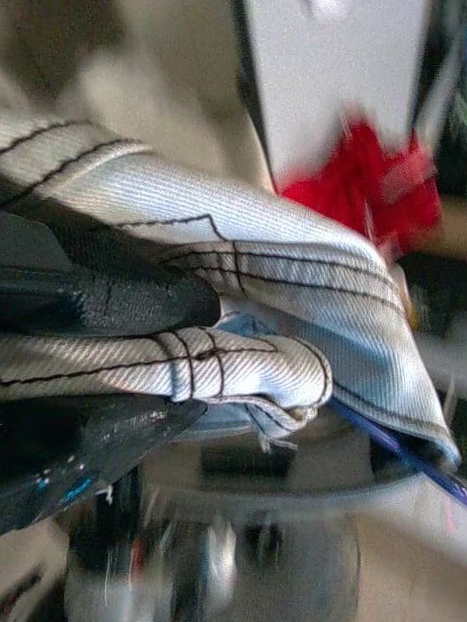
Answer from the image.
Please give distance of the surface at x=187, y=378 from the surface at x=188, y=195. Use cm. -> 3.7
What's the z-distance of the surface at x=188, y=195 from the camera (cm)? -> 8.0
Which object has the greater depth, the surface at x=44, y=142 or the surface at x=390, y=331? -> surface at x=390, y=331
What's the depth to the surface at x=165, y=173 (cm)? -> 7.9
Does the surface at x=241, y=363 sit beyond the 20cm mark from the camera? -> No
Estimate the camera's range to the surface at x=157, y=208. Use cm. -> 8.1
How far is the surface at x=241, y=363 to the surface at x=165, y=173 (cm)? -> 4.0
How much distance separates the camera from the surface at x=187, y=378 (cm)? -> 6.7
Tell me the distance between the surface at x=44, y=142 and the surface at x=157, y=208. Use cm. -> 2.3
